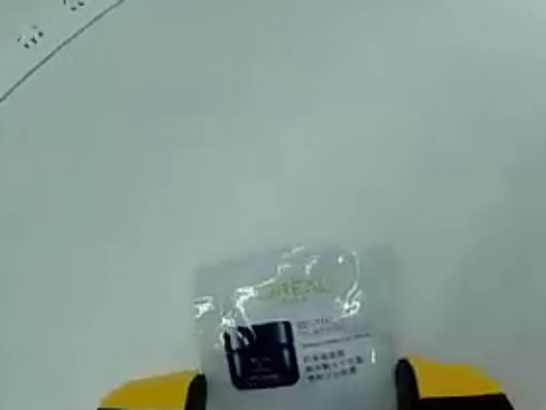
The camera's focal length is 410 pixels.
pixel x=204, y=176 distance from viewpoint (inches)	7.4
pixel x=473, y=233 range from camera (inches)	7.0
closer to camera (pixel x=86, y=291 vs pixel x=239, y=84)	pixel x=86, y=291
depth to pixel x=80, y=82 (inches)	8.3
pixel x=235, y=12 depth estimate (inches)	9.0
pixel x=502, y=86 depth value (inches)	8.2
